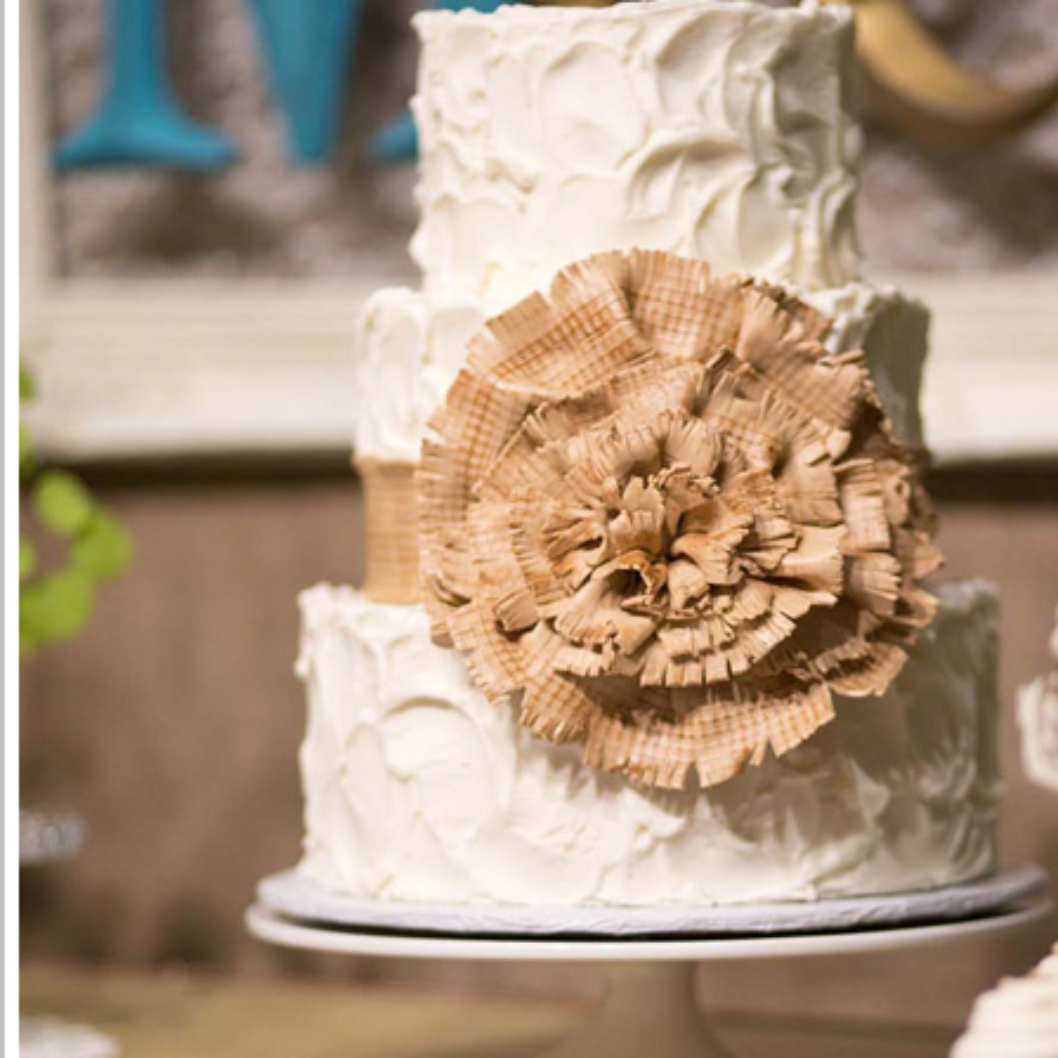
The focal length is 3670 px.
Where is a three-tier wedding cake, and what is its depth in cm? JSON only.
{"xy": [641, 494], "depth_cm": 129.3}
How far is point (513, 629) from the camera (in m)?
1.322
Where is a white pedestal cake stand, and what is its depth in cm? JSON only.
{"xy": [643, 976], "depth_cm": 145.1}
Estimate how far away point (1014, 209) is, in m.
1.700
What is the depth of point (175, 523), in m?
1.877
